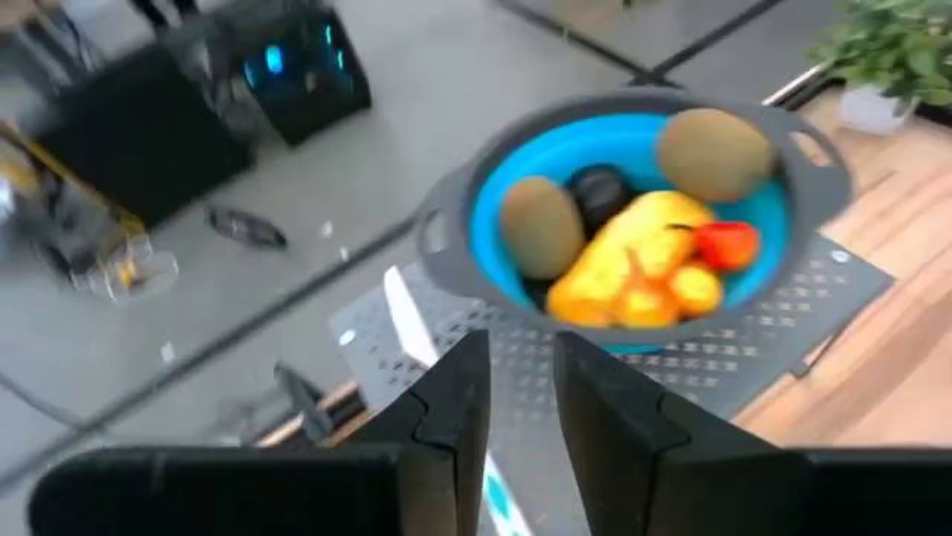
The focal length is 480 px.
In the gripper's frame, the dark ball seen at (597, 189) sits relative to its pointing line, up or down, at one millimetre up.
The camera is separated from the dark ball seen at (597, 189) by three hundred three millimetres.
Compared with the fingertips, the silver knife seen at (403, 310) sits off to the side by sixty-seven millimetres left.
To be level with the silver knife seen at (403, 310), the gripper must still advance two hundred twenty-nine millimetres.
